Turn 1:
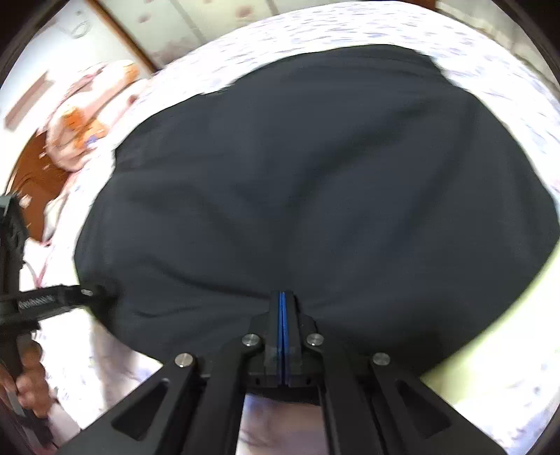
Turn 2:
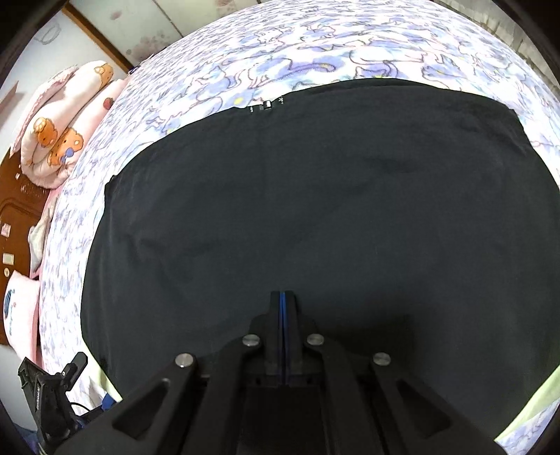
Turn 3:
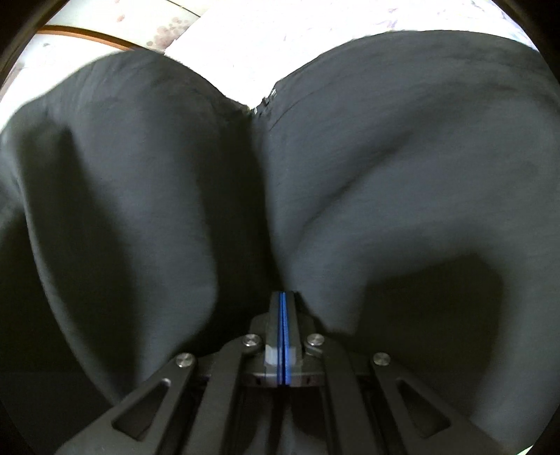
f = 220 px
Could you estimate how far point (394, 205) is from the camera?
approx. 93 mm

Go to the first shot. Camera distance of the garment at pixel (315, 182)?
approx. 129 mm

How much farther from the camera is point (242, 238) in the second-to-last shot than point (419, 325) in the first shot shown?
52 mm

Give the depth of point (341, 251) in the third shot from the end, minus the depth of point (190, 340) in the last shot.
29 mm

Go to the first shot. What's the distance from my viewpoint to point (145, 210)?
approx. 177 mm

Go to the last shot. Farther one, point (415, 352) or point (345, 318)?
point (345, 318)

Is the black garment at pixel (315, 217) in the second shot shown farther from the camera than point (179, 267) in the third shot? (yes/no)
yes

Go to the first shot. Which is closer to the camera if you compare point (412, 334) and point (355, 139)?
point (412, 334)

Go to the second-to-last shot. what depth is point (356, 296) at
approx. 106 mm

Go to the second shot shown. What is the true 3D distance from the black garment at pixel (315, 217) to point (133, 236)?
approx. 172 mm

